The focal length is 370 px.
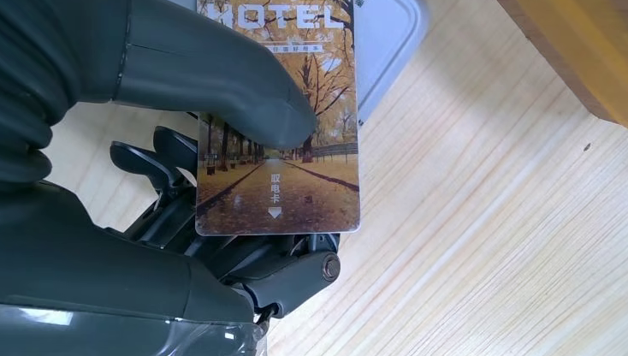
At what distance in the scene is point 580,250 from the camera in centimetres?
23.6

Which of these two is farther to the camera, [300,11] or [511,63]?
[511,63]

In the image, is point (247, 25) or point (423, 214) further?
point (423, 214)

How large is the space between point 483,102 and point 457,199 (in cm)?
5.5

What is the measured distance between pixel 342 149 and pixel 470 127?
0.349 feet

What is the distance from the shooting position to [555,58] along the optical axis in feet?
0.604

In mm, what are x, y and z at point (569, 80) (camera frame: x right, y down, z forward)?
(132, -50, 193)

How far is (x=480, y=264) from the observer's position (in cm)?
22.8

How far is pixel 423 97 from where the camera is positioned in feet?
0.624

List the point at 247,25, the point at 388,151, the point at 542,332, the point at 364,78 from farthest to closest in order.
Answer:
the point at 542,332 > the point at 388,151 > the point at 364,78 > the point at 247,25

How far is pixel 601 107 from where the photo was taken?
0.189m

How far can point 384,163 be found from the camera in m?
0.197

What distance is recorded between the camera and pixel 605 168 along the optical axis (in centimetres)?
21.9

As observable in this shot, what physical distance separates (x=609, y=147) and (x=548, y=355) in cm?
15.3

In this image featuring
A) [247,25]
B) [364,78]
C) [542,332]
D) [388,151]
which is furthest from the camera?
[542,332]

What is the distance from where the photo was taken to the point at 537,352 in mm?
261

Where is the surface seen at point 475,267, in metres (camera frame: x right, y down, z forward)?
(0.100, 0.055, 0.228)

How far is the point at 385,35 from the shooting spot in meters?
0.154

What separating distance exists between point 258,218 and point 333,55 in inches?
2.42

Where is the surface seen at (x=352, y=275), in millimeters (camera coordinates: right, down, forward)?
(23, 57, 217)

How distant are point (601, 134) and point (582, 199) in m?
0.040

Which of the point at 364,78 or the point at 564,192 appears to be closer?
the point at 364,78

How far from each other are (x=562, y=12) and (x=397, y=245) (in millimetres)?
134
